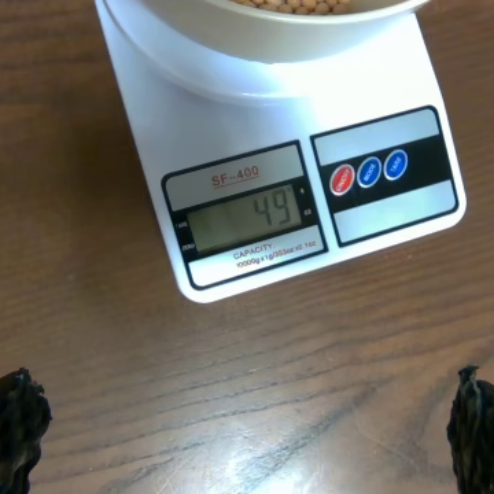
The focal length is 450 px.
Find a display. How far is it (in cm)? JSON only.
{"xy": [262, 213], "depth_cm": 20.9}
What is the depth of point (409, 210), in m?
0.220
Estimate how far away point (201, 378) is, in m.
0.217
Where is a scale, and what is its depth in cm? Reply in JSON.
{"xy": [298, 151], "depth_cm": 21.0}
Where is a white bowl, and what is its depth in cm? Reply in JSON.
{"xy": [258, 34], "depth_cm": 14.1}
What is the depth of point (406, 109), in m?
0.218
